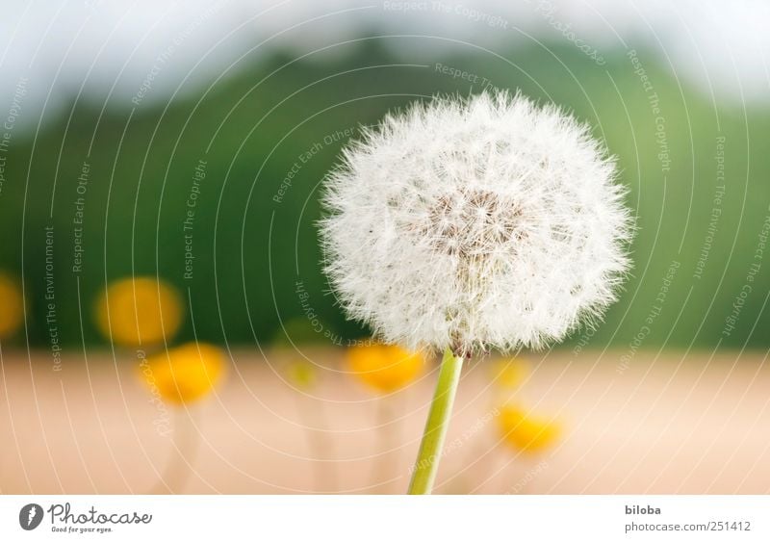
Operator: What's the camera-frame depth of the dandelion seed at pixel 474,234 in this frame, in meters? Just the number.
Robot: 0.169
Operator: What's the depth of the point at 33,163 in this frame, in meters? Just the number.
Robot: 0.230
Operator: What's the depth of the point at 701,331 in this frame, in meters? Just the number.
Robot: 0.266
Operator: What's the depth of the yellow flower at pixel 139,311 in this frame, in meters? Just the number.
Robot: 0.244
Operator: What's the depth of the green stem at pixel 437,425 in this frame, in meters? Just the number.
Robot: 0.169
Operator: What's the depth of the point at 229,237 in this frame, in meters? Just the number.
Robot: 0.292
